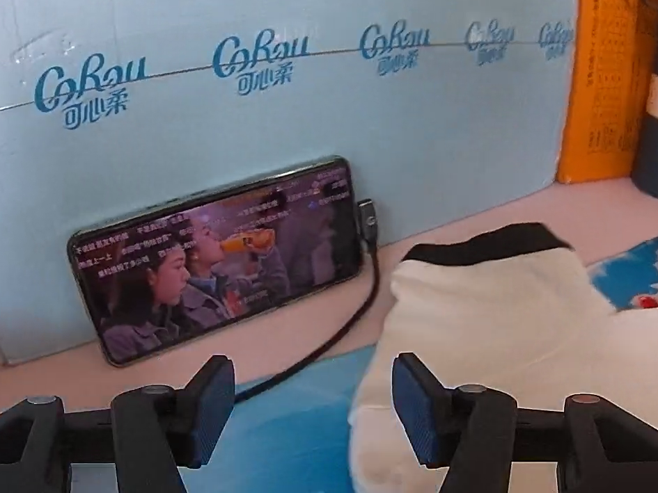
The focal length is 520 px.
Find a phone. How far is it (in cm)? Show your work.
Position in the image: (179, 271)
Edge pixels: (202, 193), (243, 319)
Size in pixels = √((243 − 202)² + (319 − 193)²) = 133 px
Physical size ≈ 7.2 cm
Depth = focal length × physical size / size in pixels = 520 × 7.2 / 133 = 28.2 cm
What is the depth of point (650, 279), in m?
0.306
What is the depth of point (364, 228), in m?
0.310
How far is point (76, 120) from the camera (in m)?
0.213
